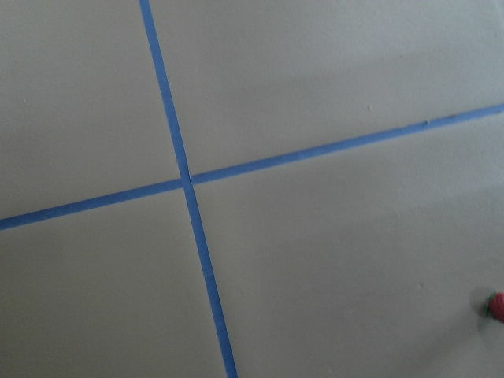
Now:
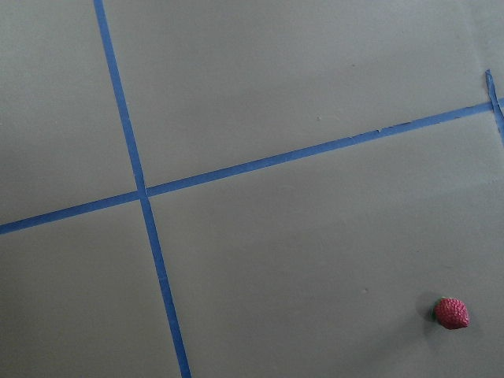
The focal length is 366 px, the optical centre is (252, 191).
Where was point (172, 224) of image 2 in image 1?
[219, 214]
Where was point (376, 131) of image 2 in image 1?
[425, 123]
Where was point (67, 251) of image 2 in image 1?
[99, 244]
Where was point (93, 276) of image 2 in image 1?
[129, 272]
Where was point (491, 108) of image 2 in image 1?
out of view
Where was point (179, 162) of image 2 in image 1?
[226, 149]
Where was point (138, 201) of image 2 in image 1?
[181, 189]
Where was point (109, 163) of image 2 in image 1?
[149, 147]
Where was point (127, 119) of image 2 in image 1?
[170, 101]
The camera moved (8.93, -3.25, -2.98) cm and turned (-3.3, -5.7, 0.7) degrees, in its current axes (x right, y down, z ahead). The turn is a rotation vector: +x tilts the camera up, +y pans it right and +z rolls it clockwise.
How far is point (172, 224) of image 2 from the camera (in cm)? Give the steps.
In image 1: (219, 214)
Lens distortion: small
Corrected for the turn = (219, 214) rotated by (3.3, 5.7, -0.7) degrees = (256, 193)
Disparity in x = 256 − 172 = 84 px
Pixels from centre = 256 − 252 = 4 px
Depth = (focal length × move right − pixels from centre × move ahead) ÷ disparity = (366 × 8.93 − 4 × (-2.98)) ÷ 84 = (3268.38 − (-11.92)) ÷ 84 = 3280.3 ÷ 84 = 39.1 cm
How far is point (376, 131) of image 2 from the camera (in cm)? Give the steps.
In image 1: (425, 123)
Lens distortion: small
Corrected for the turn = (425, 123) rotated by (3.3, 5.7, -0.7) degrees = (474, 94)
Disparity in x = 474 − 376 = 98 px
Pixels from centre = 474 − 252 = 222 px
Depth = (focal length × move right − pixels from centre × move ahead) ÷ disparity = (366 × 8.93 − 222 × (-2.98)) ÷ 98 = (3268.38 − (-661.56)) ÷ 98 = 3929.94 ÷ 98 = 40.1 cm
